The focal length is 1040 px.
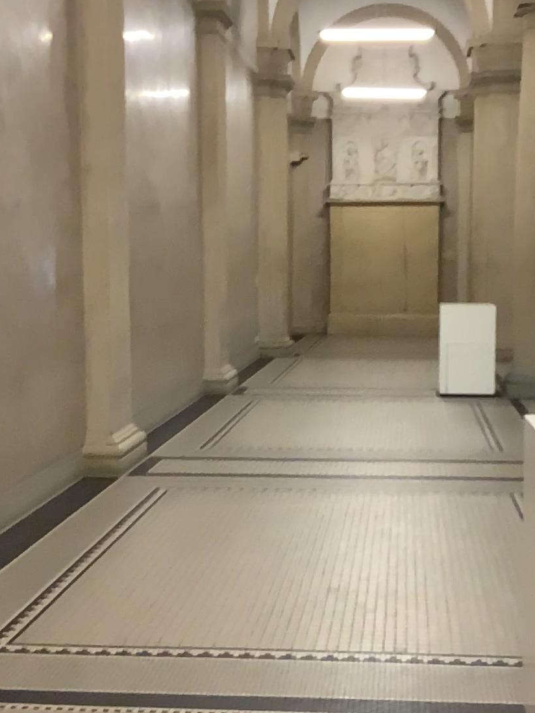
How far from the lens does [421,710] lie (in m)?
3.43

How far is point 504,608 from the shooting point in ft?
14.3

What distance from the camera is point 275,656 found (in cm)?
393

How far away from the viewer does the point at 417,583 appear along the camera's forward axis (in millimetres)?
4671

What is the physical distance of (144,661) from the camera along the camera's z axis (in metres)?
3.92
